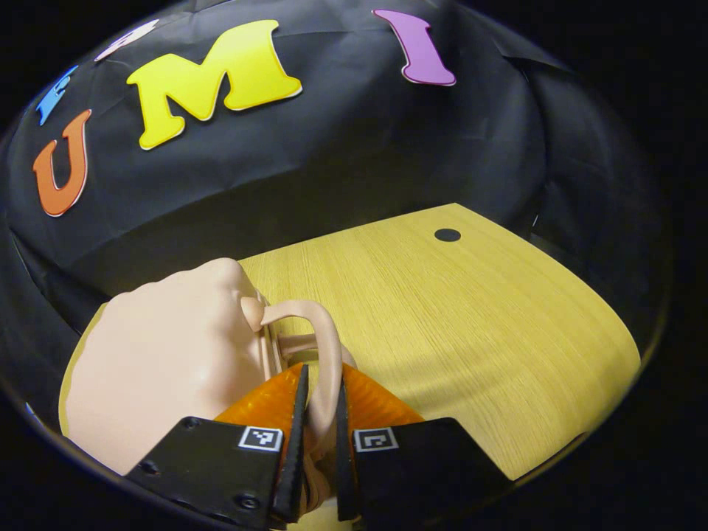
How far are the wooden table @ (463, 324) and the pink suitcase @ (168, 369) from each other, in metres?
0.278
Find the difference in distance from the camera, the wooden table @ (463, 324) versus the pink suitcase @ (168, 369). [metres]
0.156
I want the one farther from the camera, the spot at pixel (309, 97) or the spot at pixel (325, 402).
spot at pixel (309, 97)
